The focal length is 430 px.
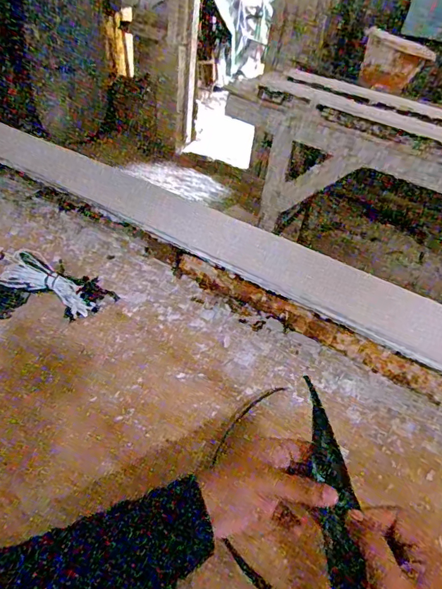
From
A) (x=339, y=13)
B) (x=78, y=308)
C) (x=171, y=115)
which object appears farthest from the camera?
(x=171, y=115)

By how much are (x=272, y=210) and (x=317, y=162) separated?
235 mm

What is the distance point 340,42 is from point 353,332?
1.840m

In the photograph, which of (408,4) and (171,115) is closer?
(408,4)

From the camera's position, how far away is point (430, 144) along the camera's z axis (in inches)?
49.18

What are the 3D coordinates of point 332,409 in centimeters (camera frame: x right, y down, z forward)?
(13.1, 13.7, 51.1)

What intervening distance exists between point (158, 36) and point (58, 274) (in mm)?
2388

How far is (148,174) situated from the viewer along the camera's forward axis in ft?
8.563

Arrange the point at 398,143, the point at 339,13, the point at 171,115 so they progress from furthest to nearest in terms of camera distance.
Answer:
the point at 171,115 > the point at 339,13 > the point at 398,143

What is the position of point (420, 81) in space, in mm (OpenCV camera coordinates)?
(731, -785, 1644)

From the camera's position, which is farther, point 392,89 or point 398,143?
point 392,89

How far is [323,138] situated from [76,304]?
110.0 cm

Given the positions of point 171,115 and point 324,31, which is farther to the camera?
point 171,115

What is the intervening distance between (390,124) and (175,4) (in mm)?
1652

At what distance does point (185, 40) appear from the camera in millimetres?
2465

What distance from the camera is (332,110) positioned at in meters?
1.345

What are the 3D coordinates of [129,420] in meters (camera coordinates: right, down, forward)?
(-0.101, 0.140, 0.465)

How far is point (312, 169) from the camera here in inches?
56.73

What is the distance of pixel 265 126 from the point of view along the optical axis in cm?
147.2

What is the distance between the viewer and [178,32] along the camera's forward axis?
7.950ft

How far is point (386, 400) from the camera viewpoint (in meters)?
0.541

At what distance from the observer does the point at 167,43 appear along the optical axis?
246.5cm

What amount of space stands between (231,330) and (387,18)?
1971 millimetres
